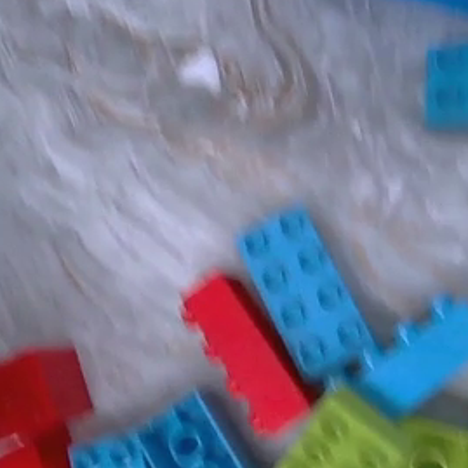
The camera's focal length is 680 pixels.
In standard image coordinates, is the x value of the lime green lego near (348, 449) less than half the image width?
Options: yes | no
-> no
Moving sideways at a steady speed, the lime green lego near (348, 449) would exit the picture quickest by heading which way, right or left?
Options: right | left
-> right
